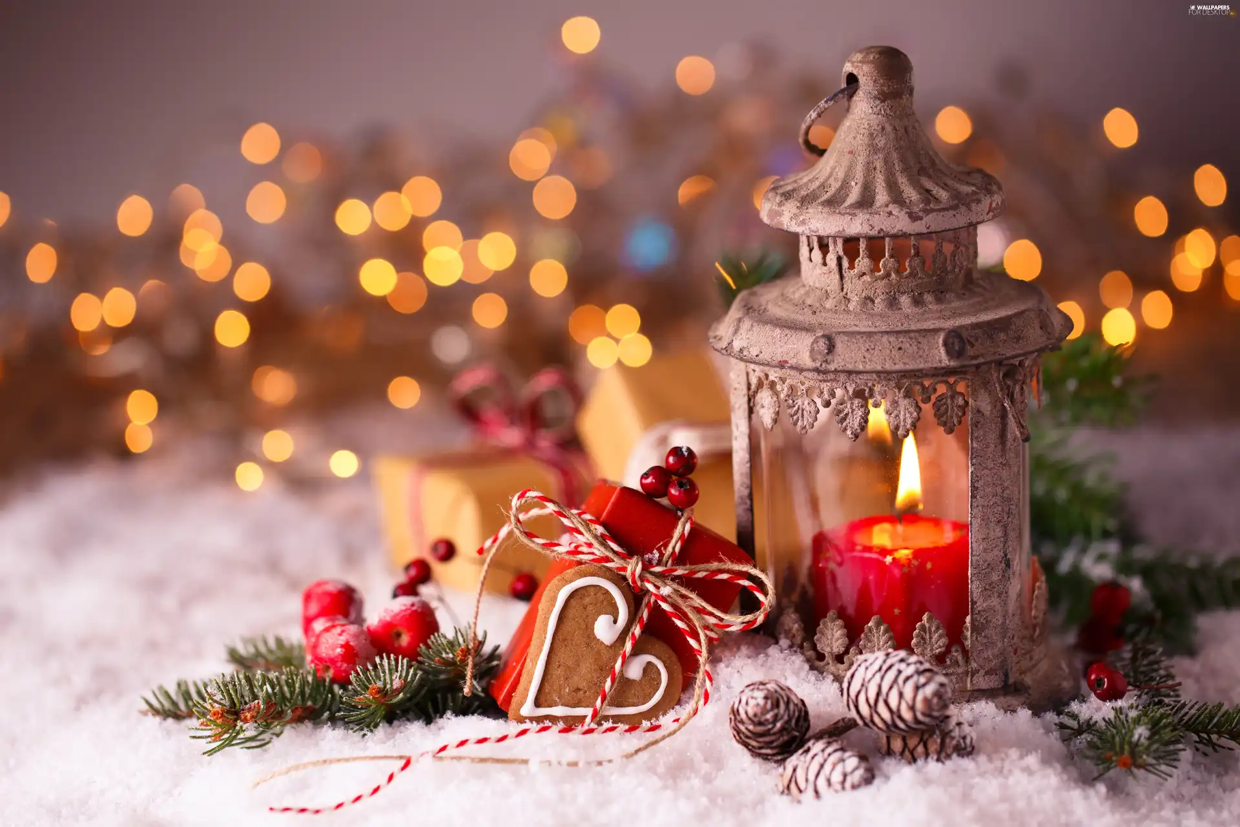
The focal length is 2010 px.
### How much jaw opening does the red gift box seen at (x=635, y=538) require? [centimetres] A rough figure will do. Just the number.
7

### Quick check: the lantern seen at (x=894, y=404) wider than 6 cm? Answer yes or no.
yes

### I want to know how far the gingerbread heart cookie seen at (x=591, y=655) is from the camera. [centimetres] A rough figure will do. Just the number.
70

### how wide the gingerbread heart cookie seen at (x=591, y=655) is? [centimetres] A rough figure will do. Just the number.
6

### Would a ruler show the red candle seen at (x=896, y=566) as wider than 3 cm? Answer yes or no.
yes

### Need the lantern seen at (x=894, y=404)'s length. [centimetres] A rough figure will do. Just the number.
22

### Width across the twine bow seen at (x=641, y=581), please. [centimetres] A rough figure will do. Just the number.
10

